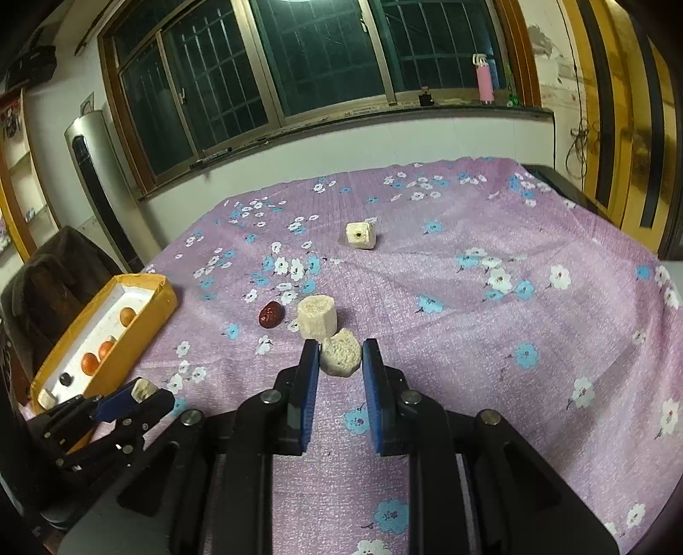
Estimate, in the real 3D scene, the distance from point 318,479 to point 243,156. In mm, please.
1456 millimetres
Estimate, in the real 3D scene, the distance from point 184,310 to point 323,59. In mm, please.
1328 millimetres
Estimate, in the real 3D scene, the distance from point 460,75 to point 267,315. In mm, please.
1386 millimetres
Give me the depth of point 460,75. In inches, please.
34.6 inches
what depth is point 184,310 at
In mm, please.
306 millimetres
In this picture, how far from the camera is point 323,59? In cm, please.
96.0 centimetres
